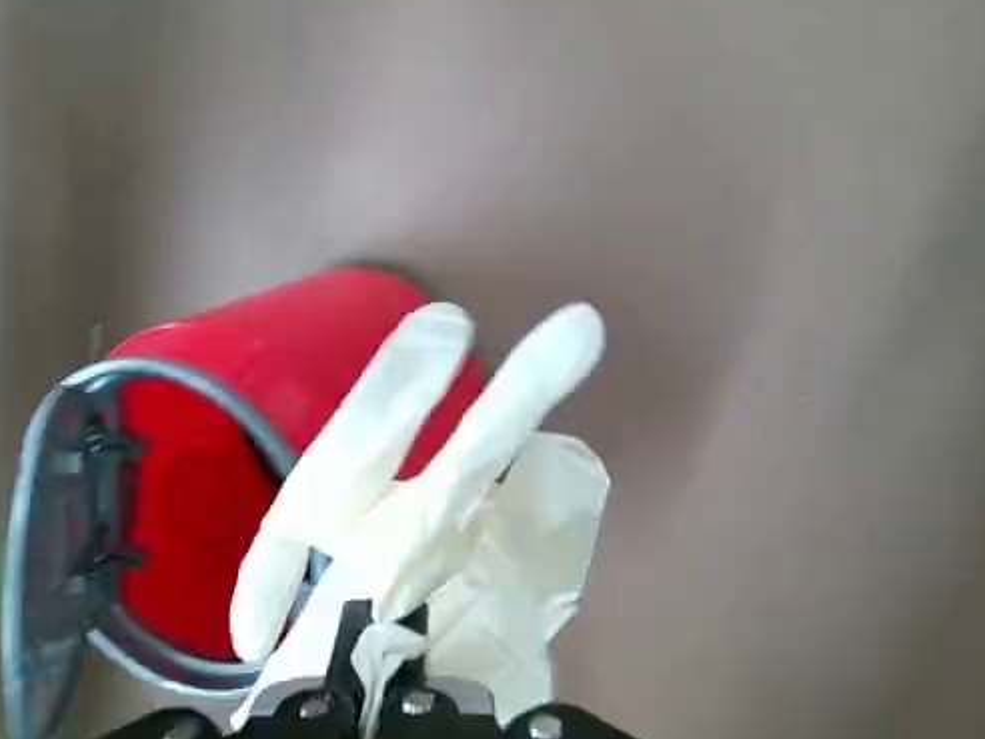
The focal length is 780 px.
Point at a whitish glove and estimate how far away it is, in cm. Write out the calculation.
Location: (459, 539)
Edges: (267, 515), (601, 510)
Apparent size = sqrt((601 - 267)**2 + (515 - 510)**2) = 334 px
Actual size ~ 7.1 cm
Distance = focal length * actual size / apparent size = 780 * 7.1 / 334 = 16.6 cm
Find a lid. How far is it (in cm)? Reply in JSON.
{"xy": [99, 441], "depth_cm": 35.3}
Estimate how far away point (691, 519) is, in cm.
46.3
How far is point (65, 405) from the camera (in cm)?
32.6
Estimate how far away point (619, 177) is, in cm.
42.8
